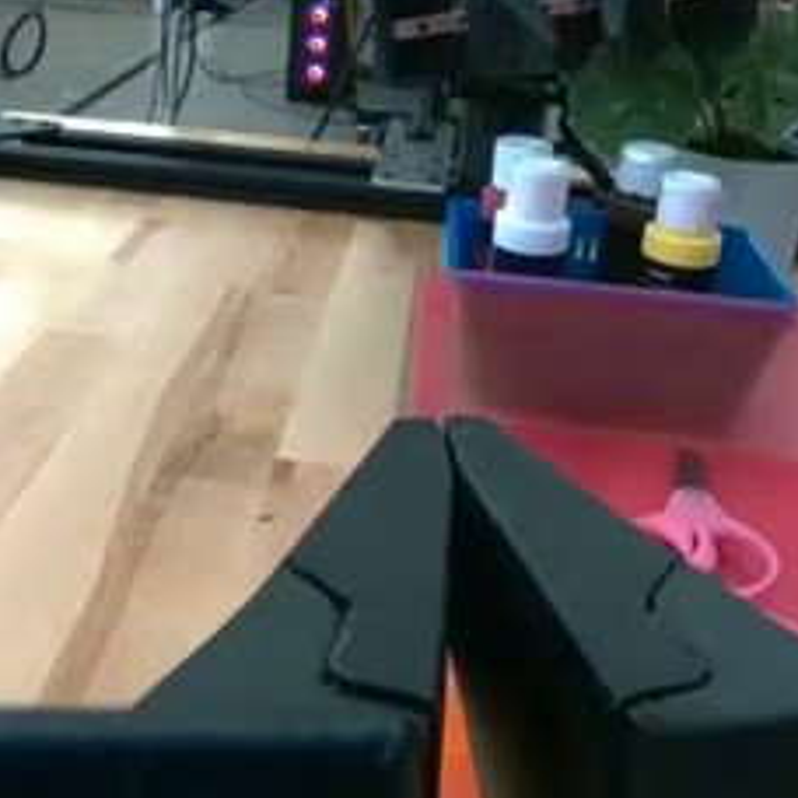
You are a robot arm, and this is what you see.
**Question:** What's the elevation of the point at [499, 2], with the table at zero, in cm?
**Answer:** about 16.5cm

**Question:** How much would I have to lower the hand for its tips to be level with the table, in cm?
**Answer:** about 18.8cm

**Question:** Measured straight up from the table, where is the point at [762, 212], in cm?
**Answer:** about 6.1cm

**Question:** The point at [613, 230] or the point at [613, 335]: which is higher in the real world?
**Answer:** the point at [613, 230]

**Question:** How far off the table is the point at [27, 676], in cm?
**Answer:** about 0.0cm

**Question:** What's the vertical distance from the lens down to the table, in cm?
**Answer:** about 24.6cm

